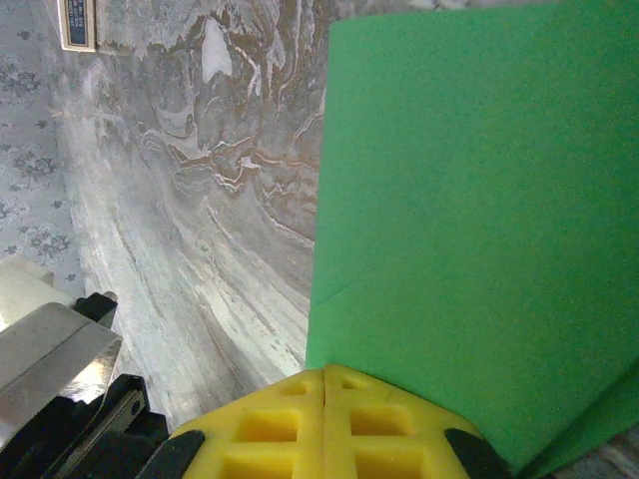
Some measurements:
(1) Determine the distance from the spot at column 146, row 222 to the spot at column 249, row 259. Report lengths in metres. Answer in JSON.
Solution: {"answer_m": 0.125}
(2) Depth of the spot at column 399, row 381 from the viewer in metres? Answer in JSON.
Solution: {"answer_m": 0.077}
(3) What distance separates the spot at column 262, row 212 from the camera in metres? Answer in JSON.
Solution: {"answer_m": 0.113}
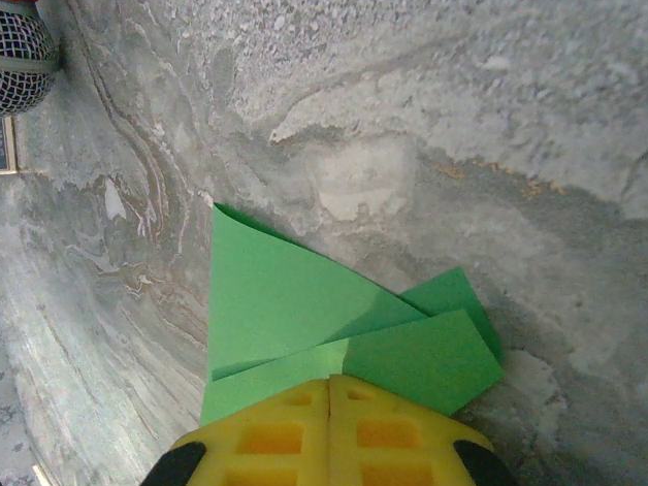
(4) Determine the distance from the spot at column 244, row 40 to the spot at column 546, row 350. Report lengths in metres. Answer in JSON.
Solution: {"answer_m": 0.089}
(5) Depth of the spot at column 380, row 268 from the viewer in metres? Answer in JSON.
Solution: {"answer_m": 0.080}
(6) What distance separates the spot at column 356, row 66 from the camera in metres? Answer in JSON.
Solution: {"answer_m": 0.074}
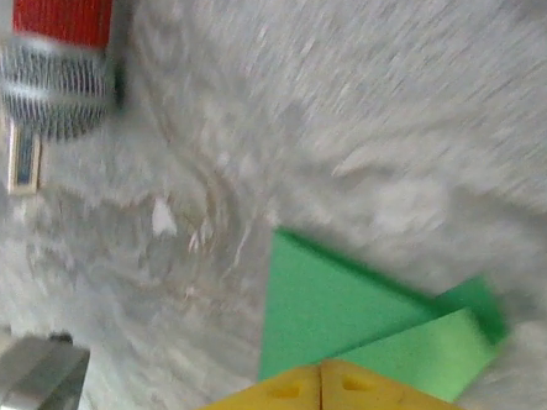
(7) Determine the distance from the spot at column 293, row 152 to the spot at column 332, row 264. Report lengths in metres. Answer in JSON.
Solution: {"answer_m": 0.039}
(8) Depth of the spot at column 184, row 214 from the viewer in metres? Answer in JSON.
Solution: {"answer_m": 0.213}
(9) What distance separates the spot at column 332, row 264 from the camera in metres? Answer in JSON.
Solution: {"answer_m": 0.148}
